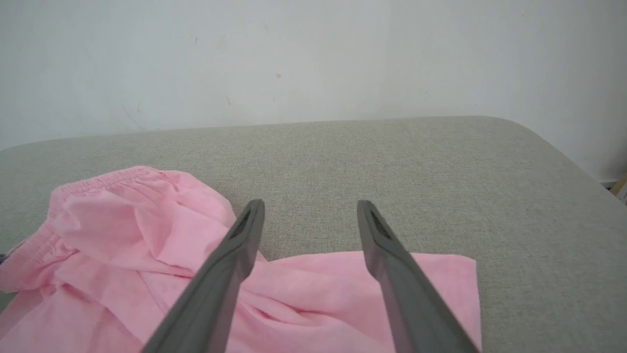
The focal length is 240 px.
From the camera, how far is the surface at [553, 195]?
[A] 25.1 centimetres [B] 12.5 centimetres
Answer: [A]
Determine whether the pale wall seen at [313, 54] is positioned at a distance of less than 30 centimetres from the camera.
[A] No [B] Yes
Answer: [A]
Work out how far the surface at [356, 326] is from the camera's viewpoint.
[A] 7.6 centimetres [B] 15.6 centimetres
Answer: [B]
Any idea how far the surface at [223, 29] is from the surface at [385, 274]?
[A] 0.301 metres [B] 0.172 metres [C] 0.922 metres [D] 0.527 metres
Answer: [D]
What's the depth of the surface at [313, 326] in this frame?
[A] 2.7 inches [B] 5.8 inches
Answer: [B]
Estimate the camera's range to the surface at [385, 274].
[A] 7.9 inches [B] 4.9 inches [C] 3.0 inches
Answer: [C]
